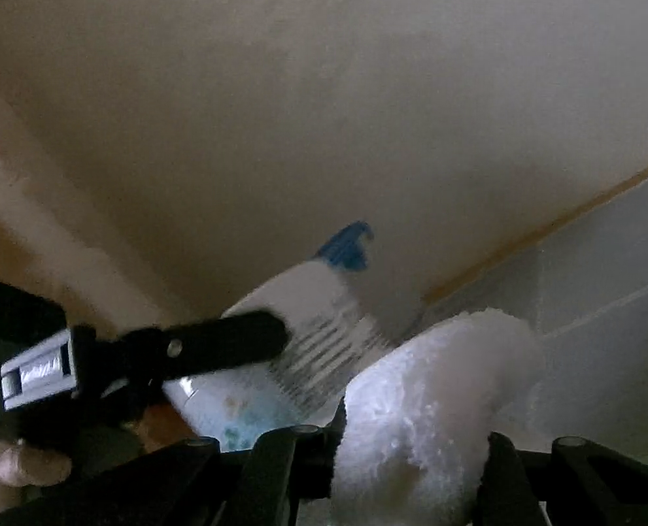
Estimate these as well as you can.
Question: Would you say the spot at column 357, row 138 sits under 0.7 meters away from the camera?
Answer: Yes

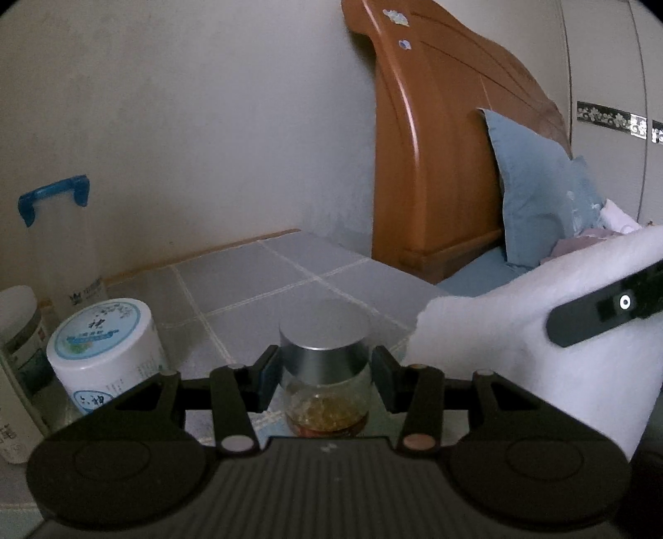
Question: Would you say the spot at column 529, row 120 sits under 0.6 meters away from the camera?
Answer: No

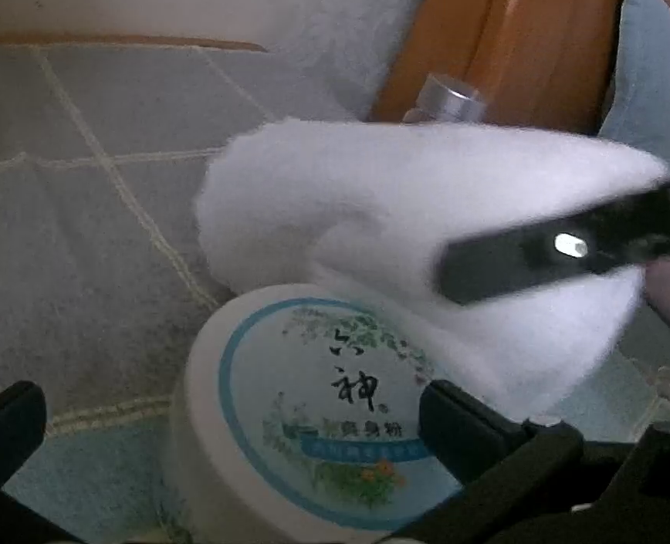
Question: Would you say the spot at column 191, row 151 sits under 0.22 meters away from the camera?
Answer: No

